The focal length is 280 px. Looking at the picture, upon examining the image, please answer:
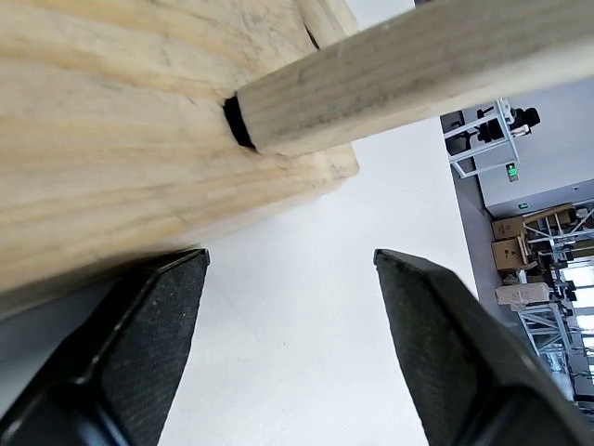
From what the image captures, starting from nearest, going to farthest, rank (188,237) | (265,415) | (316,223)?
1. (188,237)
2. (265,415)
3. (316,223)

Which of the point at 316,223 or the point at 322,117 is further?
the point at 316,223

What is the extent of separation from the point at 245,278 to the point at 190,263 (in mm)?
28

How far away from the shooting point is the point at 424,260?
80 mm

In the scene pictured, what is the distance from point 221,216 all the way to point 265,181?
0.070 ft

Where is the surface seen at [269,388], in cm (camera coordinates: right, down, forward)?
(-0.9, 5.3, 10.2)

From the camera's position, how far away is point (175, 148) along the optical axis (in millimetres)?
67

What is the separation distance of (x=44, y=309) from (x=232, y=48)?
86 millimetres

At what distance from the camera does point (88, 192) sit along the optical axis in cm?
5.5

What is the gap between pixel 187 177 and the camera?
70mm

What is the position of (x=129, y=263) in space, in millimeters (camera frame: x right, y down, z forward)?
(-40, 6, 69)

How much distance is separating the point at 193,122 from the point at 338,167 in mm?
91

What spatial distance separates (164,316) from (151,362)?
10 millimetres

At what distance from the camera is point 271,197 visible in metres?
0.096

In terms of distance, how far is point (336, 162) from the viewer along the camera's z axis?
14.6cm

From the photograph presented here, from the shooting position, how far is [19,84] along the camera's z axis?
0.166 feet

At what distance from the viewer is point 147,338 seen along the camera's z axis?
61mm

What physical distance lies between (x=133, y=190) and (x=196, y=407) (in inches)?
2.39

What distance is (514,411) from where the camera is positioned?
48 mm

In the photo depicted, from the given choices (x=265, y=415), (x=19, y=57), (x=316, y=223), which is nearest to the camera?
(x=19, y=57)

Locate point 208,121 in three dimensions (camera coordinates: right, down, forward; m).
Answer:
(-0.022, -0.031, 0.074)

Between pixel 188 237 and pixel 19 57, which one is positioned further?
pixel 188 237

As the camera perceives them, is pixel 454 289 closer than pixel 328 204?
Yes
